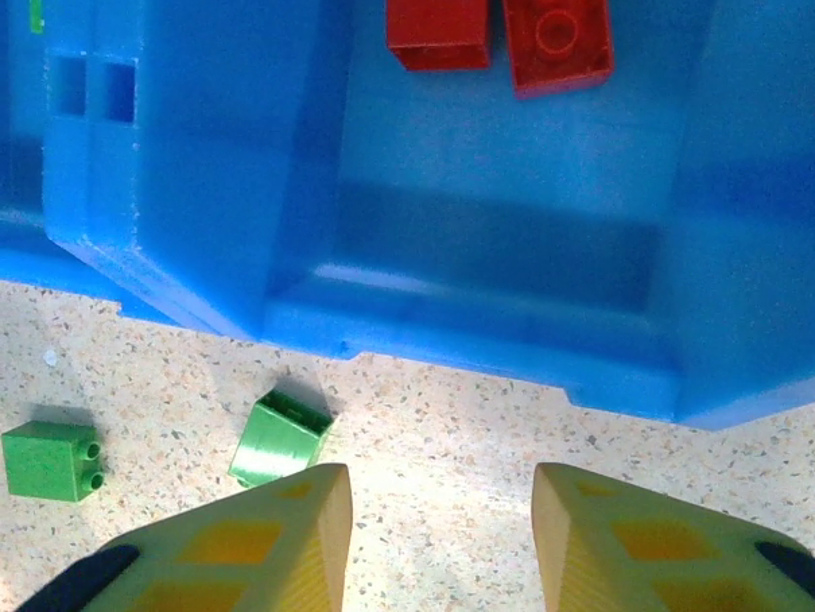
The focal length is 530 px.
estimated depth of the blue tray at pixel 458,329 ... 16.2 cm.
